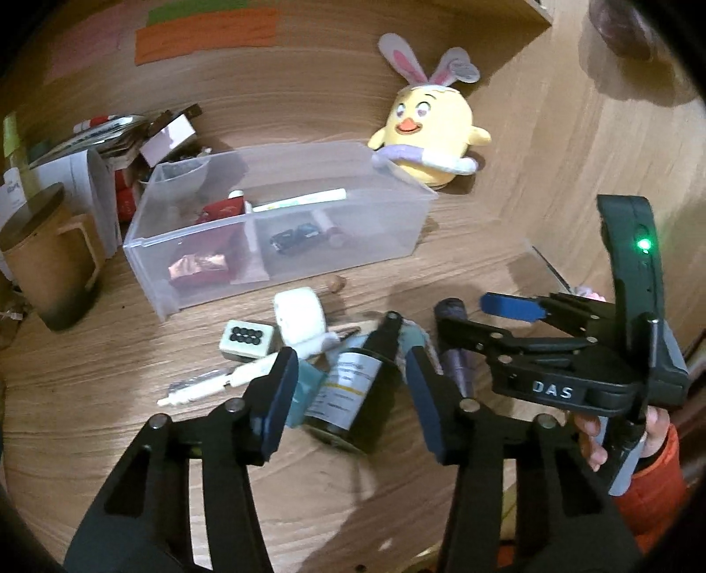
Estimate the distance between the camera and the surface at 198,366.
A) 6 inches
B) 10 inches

A)

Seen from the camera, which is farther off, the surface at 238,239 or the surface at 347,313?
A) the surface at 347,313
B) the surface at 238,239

A)

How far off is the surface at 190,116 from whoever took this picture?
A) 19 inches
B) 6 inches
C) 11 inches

C)

